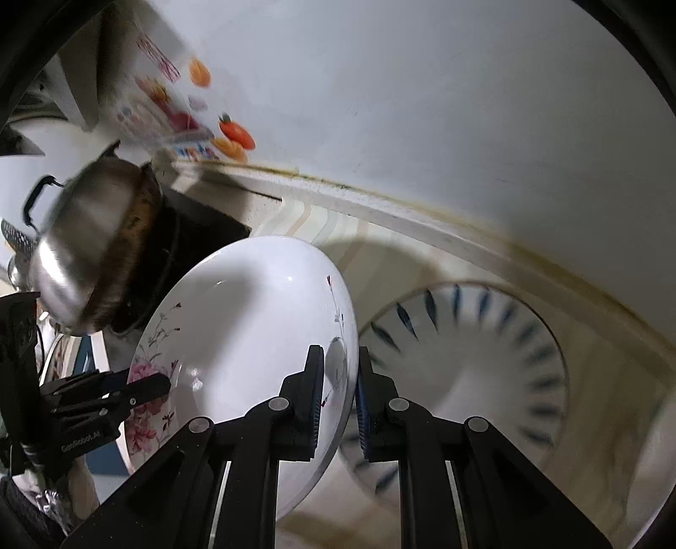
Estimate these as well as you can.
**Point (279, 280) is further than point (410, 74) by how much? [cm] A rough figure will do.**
around 6 cm

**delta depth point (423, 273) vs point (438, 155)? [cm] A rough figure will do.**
around 6 cm

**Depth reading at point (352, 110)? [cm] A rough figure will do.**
around 15 cm

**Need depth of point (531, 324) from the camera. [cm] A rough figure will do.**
around 15 cm

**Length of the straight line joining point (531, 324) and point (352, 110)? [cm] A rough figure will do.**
around 21 cm

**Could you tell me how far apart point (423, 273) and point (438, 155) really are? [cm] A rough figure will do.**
around 10 cm

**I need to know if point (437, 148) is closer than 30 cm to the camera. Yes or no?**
yes

